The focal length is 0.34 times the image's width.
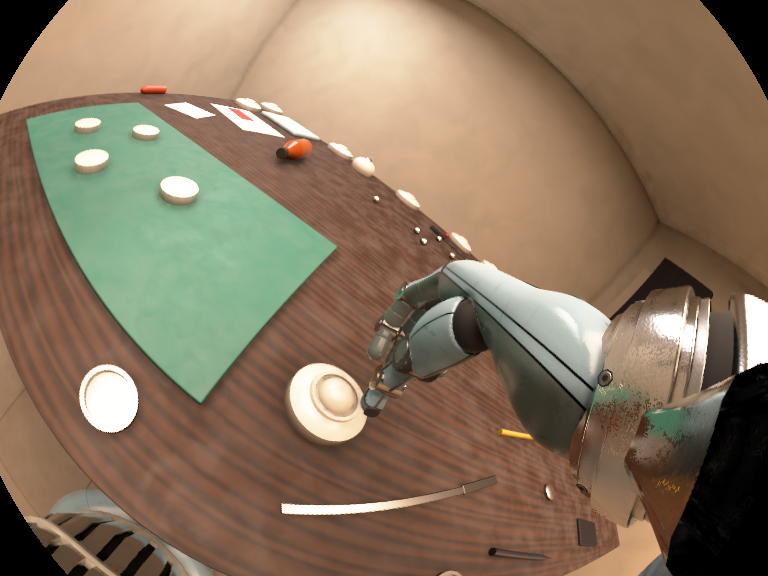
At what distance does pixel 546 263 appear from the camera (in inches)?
87.02

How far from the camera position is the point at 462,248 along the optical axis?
1.151 m

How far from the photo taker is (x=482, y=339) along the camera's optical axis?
0.100m

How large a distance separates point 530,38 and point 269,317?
2.709 metres

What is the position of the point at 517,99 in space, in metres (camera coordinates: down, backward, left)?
(-1.604, -1.571, -1.136)

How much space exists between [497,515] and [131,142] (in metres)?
0.817

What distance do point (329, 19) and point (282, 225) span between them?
262.4 cm

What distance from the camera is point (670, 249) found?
1.426 metres

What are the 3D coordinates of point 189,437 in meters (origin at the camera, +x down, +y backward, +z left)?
(0.108, -0.126, 0.141)

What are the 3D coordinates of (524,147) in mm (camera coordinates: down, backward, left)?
(-1214, -1766, -1214)

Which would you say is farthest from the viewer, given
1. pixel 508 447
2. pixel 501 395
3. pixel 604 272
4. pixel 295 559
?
pixel 604 272

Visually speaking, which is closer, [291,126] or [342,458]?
[342,458]

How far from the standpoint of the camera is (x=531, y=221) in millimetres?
2060

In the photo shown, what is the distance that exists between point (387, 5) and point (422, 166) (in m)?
1.674

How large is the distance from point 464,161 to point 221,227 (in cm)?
213.2

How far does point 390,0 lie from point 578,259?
10.211ft

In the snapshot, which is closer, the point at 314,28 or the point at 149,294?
the point at 149,294

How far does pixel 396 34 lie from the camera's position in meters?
1.453

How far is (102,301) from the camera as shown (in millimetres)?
124

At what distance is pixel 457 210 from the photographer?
7.074 ft

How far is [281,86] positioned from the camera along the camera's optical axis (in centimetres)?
180.0

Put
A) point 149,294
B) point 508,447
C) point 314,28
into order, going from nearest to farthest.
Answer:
point 149,294
point 508,447
point 314,28
